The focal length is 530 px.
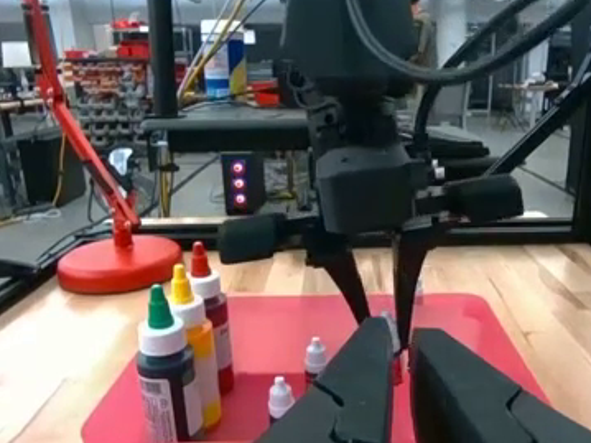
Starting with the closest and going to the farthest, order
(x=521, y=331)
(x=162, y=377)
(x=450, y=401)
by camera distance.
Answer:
(x=450, y=401) < (x=162, y=377) < (x=521, y=331)

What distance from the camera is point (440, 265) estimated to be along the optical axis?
21.86 inches

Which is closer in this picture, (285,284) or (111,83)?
(285,284)

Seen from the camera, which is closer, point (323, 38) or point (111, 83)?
point (323, 38)

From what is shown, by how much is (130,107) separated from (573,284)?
315.8 cm

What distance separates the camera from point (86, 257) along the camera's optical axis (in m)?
0.602

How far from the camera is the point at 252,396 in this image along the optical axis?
35.6 centimetres

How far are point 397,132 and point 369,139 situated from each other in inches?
0.59

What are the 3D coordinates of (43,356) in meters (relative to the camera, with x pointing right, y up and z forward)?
(-0.188, -0.102, 0.419)

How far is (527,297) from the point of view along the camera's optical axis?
470 millimetres

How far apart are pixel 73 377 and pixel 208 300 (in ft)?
0.406

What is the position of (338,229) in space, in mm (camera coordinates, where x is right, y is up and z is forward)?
(21, -4, 256)

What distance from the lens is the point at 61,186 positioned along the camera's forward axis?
10.998 ft

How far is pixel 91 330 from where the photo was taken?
461mm

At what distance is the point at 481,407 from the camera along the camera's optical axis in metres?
0.066

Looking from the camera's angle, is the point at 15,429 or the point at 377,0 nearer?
the point at 377,0

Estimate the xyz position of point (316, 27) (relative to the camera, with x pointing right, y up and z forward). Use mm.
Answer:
(10, 82, 229)

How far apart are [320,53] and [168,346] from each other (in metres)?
0.177

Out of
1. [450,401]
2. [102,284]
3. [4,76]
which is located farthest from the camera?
[4,76]

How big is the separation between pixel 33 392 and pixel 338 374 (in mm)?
365

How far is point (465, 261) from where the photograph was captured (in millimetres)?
564

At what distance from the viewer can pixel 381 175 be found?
24.9 centimetres

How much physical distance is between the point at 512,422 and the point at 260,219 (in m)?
0.255
